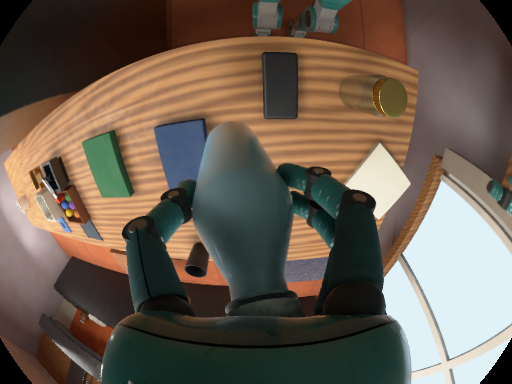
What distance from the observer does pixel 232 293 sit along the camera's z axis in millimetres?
66

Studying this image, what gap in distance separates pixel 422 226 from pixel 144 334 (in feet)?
4.43

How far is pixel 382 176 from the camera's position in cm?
36.7

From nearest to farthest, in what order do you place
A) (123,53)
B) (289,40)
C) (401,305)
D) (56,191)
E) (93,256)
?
(289,40) < (56,191) < (123,53) < (401,305) < (93,256)

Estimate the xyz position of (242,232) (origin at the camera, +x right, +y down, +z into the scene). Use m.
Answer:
(-0.006, 0.018, 0.077)

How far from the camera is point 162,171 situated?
378 millimetres

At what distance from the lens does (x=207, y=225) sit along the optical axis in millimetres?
87

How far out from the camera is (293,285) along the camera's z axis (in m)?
2.04

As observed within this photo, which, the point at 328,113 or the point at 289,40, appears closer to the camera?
the point at 289,40

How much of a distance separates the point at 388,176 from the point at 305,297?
8.176 feet

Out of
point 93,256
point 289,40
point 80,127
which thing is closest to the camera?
point 289,40

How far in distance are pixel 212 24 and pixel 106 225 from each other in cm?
114.8

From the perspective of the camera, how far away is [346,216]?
0.07 m

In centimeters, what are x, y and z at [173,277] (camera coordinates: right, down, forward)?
(-3.2, 3.3, 5.7)

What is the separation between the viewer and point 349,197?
74mm

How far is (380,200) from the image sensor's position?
0.41 metres

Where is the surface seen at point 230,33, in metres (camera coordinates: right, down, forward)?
(-0.145, -0.899, 0.717)

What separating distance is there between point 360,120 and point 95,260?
3797 millimetres

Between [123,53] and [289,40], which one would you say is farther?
[123,53]

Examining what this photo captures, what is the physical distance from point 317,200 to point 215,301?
7.399ft

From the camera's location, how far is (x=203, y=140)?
0.32 meters

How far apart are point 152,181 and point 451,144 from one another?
1386 millimetres

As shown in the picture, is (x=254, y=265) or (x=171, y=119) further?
(x=171, y=119)
